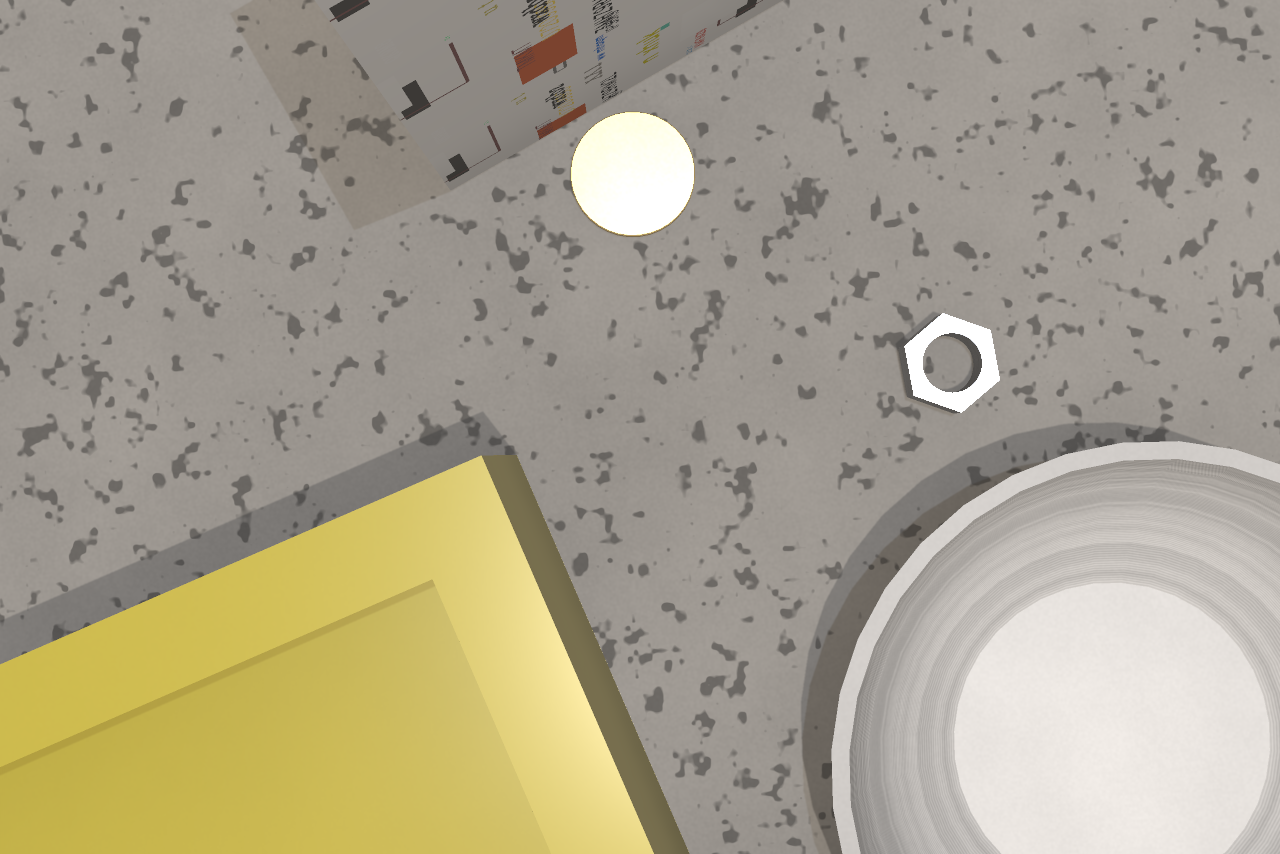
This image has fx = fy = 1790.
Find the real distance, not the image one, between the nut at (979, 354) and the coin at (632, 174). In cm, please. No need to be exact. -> About 7cm, straight-line.
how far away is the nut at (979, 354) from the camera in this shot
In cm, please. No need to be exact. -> 33cm, roughly.
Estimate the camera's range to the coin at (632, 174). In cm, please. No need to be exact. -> About 33cm from the camera.
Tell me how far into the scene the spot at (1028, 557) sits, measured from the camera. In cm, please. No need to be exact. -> Roughly 32cm from the viewpoint.
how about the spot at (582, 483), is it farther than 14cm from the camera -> yep
